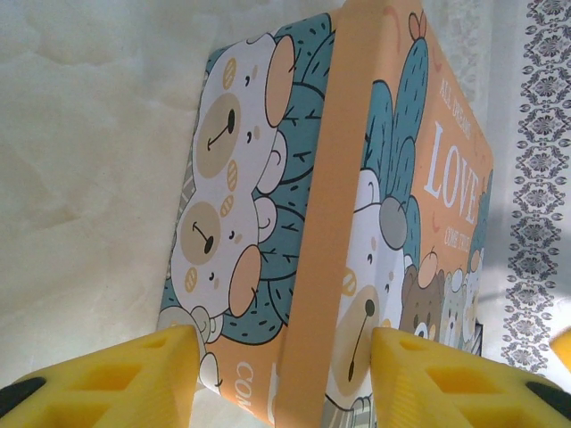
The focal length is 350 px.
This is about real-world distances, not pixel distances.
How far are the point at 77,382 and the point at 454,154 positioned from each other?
144 mm

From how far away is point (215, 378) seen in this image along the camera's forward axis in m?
0.10

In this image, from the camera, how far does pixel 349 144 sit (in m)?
0.09

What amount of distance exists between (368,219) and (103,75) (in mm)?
88

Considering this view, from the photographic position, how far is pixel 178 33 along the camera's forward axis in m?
0.12

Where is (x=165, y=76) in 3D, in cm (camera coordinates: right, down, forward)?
(-3.9, -4.8, 12.0)

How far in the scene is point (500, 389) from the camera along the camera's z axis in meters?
0.06

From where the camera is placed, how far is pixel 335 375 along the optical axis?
80mm

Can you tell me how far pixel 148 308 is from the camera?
0.403 feet

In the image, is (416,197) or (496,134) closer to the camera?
(416,197)

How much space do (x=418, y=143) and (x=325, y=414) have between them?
0.08 m

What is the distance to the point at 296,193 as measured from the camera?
0.308 ft

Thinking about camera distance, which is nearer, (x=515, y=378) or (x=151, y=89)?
(x=515, y=378)

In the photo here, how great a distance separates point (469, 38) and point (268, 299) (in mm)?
475

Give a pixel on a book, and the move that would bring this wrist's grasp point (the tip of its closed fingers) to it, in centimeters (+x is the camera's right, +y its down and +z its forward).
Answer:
(330, 223), offset (1.1, -3.3, -0.9)

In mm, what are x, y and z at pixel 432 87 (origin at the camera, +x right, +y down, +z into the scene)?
(50, -42, 114)

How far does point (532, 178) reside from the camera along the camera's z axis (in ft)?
1.92

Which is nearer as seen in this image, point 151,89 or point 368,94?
point 368,94
